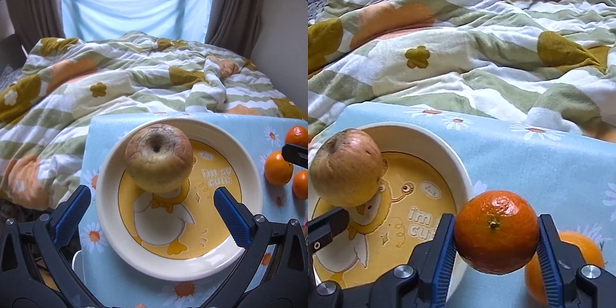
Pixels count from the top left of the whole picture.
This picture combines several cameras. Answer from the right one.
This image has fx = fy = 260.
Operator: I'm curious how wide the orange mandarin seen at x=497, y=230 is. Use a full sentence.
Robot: Edge to edge, the orange mandarin seen at x=497, y=230 spans 0.034 meters.
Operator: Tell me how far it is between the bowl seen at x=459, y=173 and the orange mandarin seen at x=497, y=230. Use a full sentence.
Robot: The distance from the bowl seen at x=459, y=173 to the orange mandarin seen at x=497, y=230 is 0.118 meters.
